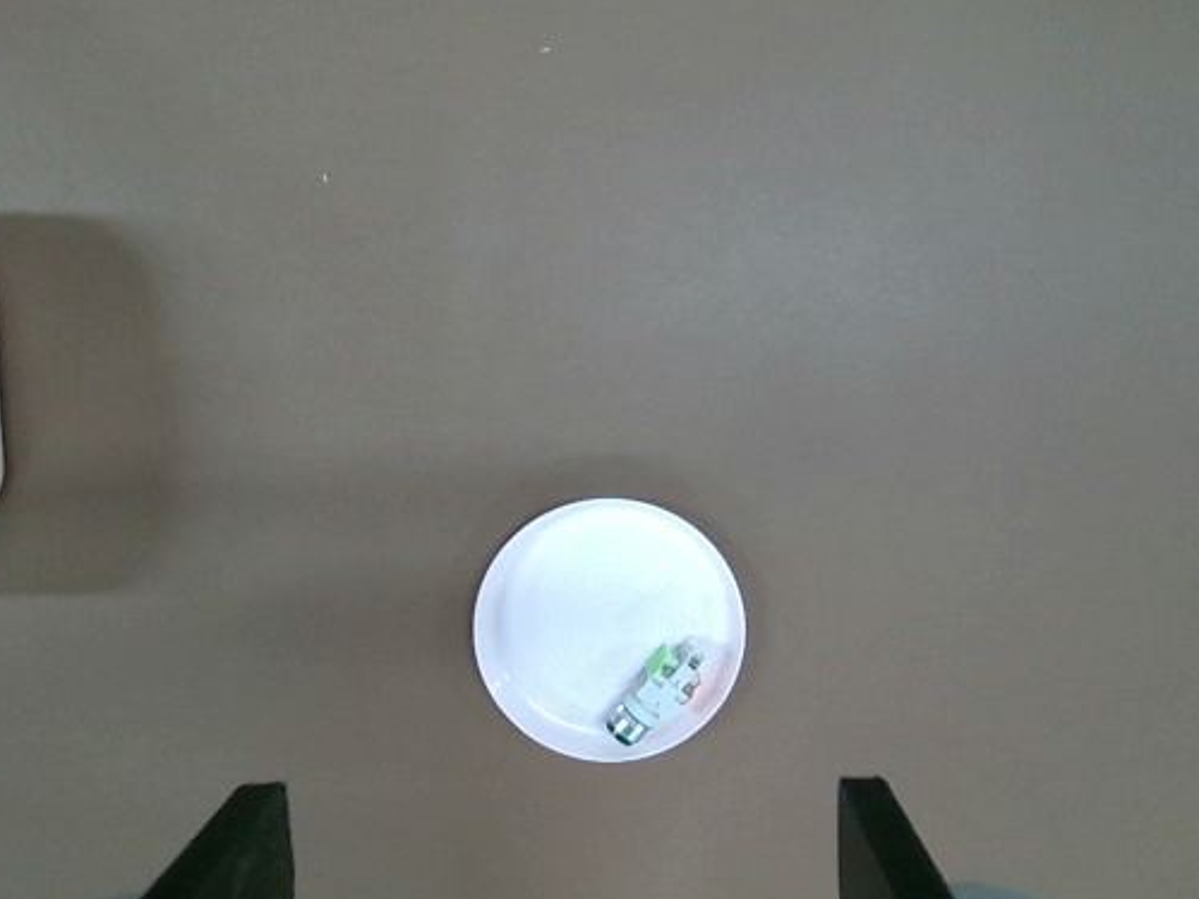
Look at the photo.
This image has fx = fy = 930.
The estimated width of the plate is 18.4 centimetres.
The camera sees the plate at a depth of 63.8 centimetres.
